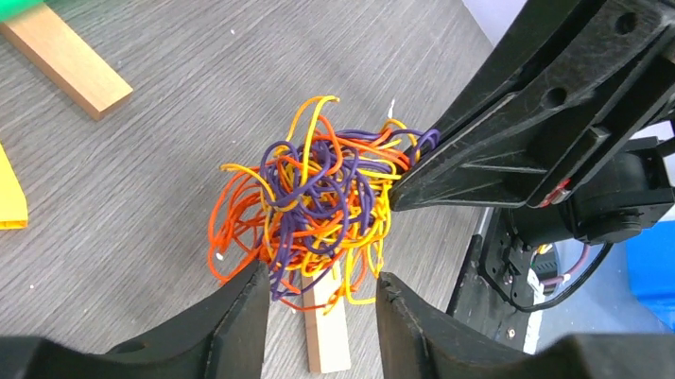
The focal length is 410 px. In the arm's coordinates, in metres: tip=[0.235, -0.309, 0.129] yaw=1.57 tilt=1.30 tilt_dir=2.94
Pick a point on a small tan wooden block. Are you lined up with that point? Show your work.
Small tan wooden block: pixel (37, 30)
Going straight down, the gripper lands at: (209, 318)
Offset right in the image ≈ -0.114 m
Offset up in the image ≈ 0.137 m
Image right, in the arm's axes = (cos(yaw), sin(yaw)) = (cos(1.57), sin(1.57)) = (0.001, 1.000)
Image up, in the arm's axes = (-sin(yaw), cos(yaw)) = (-1.000, 0.001)
Move = offset right × image right + offset up × image up = -0.114 × (0.001, 1.000) + 0.137 × (-1.000, 0.001) = (-0.137, -0.114) m
Target = tip + move = (0.235, -0.309) + (-0.137, -0.114) = (0.098, -0.423) m
Distance to move = √((-0.137)² + (-0.114)²) = 0.178 m
Lined up (within 0.02 m)? 0.178 ≥ 0.02, so no
